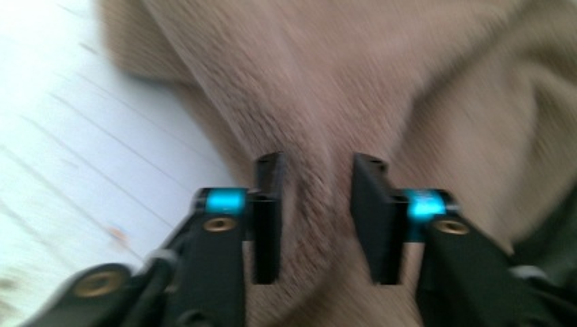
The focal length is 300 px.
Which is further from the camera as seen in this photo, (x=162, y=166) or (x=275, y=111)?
(x=162, y=166)

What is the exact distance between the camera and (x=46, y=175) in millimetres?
156

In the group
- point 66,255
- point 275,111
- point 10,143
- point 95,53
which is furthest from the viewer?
point 95,53

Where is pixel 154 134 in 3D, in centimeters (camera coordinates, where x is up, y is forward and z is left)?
(1.7, 17.0, 7.8)

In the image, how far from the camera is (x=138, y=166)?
0.160 meters

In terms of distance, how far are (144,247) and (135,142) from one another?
0.061 metres

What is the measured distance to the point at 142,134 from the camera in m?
0.170

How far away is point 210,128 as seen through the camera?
0.170 m

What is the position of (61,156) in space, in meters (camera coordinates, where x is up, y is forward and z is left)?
(0.004, 0.161, 0.125)

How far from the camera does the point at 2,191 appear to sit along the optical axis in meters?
0.151

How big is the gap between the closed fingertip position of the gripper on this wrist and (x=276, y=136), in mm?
23

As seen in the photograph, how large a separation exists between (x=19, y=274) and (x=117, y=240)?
43 millimetres

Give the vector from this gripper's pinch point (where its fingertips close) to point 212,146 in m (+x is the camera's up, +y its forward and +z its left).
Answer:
(0.017, 0.054, 0.053)

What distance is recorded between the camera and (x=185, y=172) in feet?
0.525

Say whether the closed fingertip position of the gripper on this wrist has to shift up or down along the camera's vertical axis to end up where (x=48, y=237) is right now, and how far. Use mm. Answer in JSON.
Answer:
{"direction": "down", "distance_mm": 28}

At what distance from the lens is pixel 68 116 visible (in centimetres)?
17.3

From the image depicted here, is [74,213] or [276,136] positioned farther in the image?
[74,213]

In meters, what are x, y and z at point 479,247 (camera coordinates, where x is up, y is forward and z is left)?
(-0.018, 0.062, -0.041)

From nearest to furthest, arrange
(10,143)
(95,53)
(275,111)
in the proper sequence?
(275,111), (10,143), (95,53)

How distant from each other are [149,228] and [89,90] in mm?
101

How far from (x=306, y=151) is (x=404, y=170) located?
0.062 metres

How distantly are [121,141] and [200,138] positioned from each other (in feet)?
0.146

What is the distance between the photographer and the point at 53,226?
144 mm

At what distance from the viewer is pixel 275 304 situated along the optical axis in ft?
0.365

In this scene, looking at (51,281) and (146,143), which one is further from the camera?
(146,143)

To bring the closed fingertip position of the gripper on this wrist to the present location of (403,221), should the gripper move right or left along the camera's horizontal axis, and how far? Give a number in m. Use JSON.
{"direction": "right", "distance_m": 0.019}
